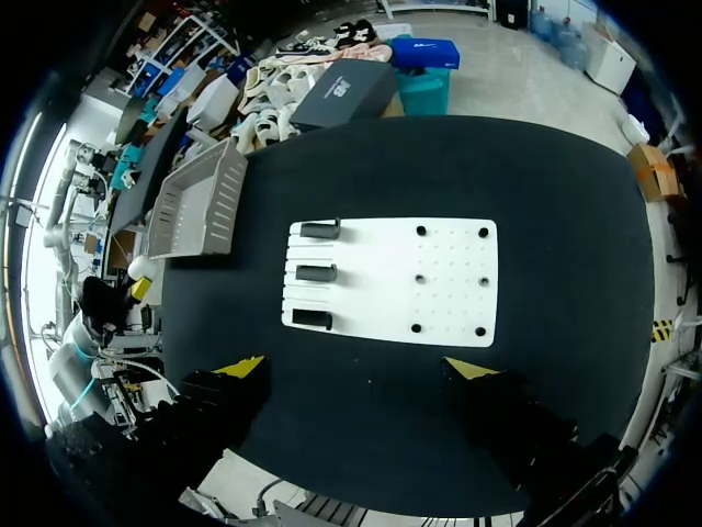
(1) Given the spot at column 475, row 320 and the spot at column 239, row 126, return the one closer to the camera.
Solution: The spot at column 475, row 320 is in front.
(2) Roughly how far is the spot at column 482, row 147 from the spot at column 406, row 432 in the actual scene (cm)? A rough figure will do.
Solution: ~43 centimetres
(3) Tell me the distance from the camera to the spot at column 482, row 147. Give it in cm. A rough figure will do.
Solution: 27 centimetres or so.
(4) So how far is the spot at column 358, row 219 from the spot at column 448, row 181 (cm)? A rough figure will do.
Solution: My estimate is 14 centimetres.
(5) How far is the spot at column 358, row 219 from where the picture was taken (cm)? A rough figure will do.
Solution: Its depth is about 31 centimetres.
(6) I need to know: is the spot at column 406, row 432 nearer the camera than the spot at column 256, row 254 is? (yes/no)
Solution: yes
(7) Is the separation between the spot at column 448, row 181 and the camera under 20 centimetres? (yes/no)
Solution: no
